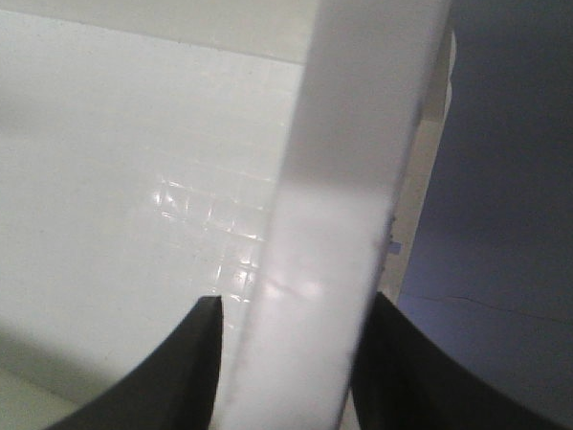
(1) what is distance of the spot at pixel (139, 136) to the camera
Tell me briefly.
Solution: 31.8 centimeters, roughly.
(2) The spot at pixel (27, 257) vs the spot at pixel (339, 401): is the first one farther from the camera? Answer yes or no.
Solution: Yes.
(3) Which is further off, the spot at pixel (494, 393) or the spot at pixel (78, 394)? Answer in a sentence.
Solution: My answer is the spot at pixel (78, 394).
